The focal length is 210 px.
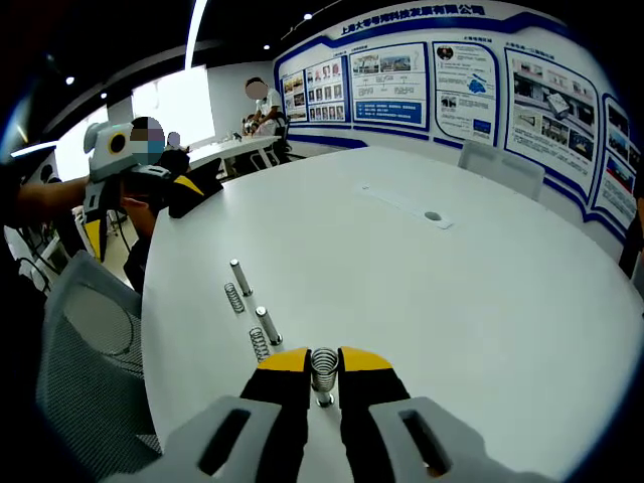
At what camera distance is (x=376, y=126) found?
2.298 meters

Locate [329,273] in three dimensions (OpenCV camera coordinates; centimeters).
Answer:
(0.6, 3.5, 30.8)

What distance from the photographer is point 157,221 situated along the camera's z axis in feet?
1.794

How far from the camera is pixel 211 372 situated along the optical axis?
0.607 feet

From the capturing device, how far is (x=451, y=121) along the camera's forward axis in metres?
1.514

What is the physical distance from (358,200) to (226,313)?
1.268 feet

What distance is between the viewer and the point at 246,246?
0.381 m

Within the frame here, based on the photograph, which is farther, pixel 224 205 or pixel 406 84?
pixel 406 84

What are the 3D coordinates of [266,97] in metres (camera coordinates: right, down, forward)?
(-0.738, -1.890, 2.067)

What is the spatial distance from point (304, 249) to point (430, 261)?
21.0cm

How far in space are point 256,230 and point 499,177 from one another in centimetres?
96.4

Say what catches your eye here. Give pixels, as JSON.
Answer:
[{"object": "spring", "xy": [324, 370]}]

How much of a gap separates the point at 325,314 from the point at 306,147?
411.1 cm

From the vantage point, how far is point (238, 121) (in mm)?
3608

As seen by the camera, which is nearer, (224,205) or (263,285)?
(263,285)

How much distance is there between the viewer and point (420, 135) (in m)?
1.895

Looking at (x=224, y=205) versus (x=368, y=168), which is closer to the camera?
(x=224, y=205)

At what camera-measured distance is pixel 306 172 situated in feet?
2.408
